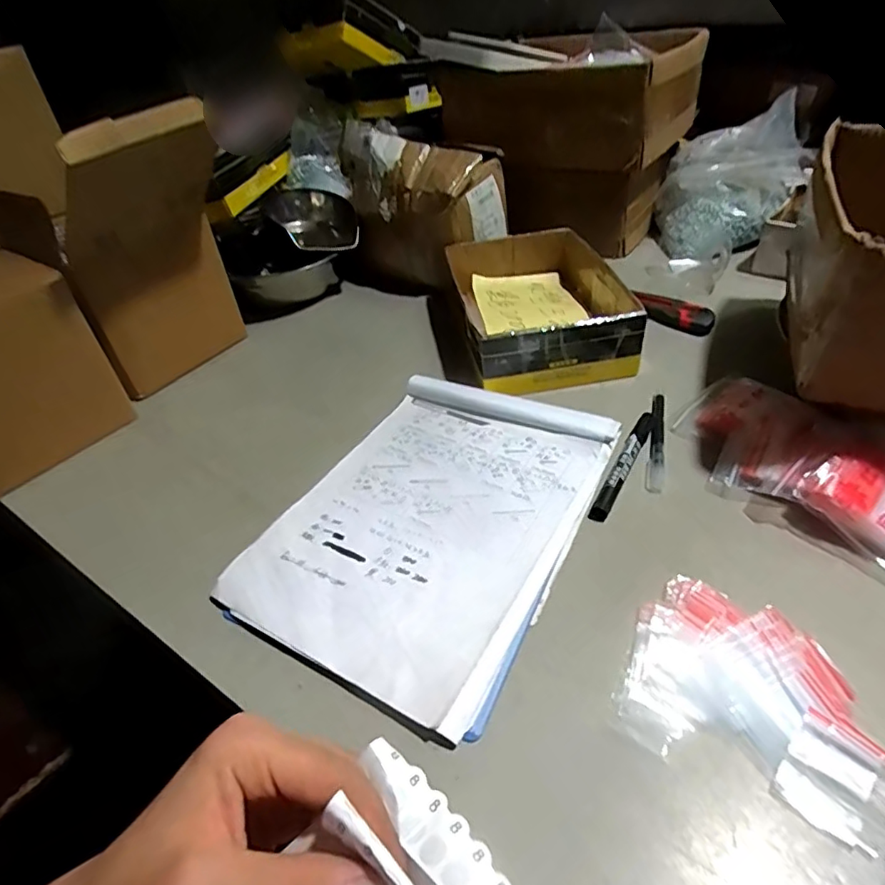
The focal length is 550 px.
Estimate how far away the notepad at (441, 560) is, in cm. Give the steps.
Endpoints: (589, 413), (407, 721)
True span ≈ 30.1 cm
Span in pixels = sqrt((589 - 407)^2 + (721 - 413)^2) = 358 px
Depth = focal length * true span / span in pixels = 550 * 30.1 / 358 = 46.2 cm
